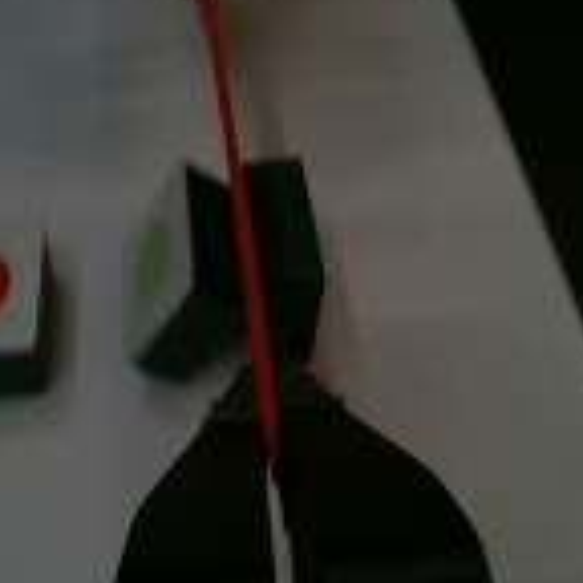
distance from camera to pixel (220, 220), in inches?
7.8 inches
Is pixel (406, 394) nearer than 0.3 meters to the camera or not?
yes
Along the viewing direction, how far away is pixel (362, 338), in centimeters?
22.8 centimeters
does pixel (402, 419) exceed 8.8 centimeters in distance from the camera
yes
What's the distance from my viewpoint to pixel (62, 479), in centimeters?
19.3 centimeters
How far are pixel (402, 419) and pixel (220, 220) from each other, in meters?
0.079 meters
